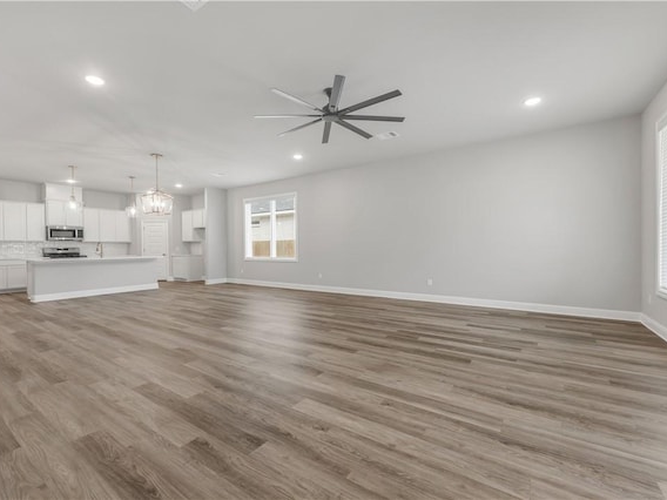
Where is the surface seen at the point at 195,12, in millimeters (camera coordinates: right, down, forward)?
(-1065, -1826, 2272)

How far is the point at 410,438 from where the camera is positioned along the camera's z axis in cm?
166

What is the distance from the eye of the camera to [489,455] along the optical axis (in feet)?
5.05

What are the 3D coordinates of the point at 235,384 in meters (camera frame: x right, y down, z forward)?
(-0.76, 1.03, 2.29)

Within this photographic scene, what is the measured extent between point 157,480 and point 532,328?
429cm

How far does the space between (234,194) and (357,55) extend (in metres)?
7.15

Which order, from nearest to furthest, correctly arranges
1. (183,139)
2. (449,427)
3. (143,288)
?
(449,427)
(183,139)
(143,288)

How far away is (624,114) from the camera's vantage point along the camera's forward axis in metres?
4.36

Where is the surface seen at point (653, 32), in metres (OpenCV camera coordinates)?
(2.73, -1.87, 2.70)

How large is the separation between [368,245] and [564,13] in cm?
470

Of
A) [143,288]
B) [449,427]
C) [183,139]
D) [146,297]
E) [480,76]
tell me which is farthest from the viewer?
[143,288]

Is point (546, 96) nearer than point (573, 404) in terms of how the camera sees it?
No

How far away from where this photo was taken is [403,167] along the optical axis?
6.20m

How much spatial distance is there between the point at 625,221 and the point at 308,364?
4.91 meters

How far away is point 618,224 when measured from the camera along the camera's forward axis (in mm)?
4490

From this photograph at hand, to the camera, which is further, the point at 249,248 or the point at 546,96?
the point at 249,248

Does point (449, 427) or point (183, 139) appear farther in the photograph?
point (183, 139)

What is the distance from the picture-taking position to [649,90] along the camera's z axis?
12.1 ft

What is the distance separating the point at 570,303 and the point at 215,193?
28.9 feet

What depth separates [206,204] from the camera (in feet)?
28.9

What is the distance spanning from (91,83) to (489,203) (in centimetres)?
585

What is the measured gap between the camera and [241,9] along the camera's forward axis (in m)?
2.27

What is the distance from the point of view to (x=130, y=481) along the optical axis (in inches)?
51.5
